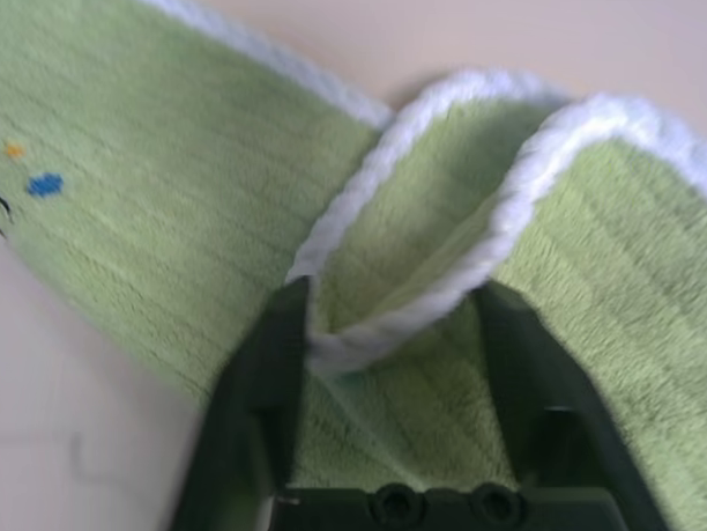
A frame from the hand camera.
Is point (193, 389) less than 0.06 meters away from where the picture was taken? Nope
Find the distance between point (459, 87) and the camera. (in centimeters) Approx. 16 centimeters
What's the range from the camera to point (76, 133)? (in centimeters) Approx. 18 centimeters
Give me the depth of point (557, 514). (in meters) Approx. 0.08 meters
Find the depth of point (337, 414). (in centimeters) Approx. 16 centimeters
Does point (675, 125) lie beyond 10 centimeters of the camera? Yep
